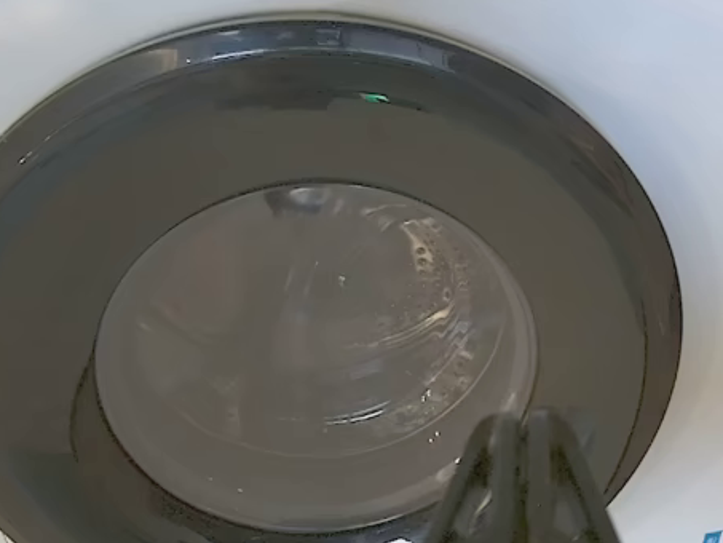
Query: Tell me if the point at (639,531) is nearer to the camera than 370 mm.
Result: no
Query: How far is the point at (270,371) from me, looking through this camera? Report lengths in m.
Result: 0.582 m
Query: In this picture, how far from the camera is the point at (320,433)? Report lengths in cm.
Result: 61.3 cm
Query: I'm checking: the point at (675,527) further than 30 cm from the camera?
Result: yes
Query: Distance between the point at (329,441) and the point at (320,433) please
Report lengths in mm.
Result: 11 mm
